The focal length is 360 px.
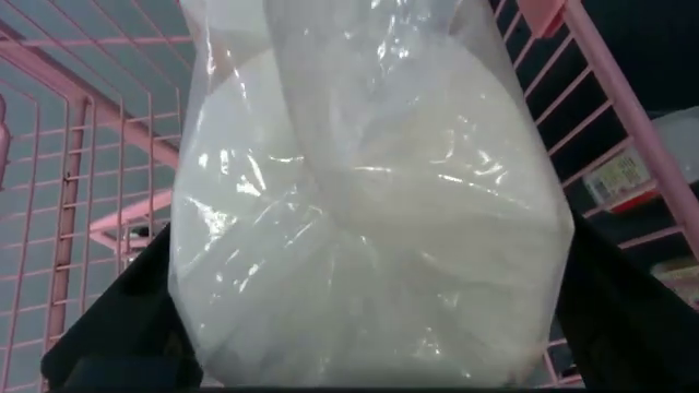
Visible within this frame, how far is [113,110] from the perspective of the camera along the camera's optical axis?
354 millimetres

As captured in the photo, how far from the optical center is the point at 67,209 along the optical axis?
283mm

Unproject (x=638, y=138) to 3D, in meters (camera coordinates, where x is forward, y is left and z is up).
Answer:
(0.149, -0.120, 0.026)

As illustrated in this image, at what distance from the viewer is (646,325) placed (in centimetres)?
7.3

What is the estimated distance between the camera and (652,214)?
36.0cm

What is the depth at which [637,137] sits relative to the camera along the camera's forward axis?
5.87 inches

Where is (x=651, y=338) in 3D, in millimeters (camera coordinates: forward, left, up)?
(71, -59, -27)

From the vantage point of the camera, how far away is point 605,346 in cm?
8.1

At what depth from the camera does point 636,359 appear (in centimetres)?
7.3

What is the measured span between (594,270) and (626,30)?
0.416 meters

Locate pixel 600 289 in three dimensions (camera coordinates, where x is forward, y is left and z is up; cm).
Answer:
(8.2, -5.8, -2.0)

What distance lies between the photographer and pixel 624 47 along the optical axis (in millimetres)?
389

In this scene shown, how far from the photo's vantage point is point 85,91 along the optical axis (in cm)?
32.9
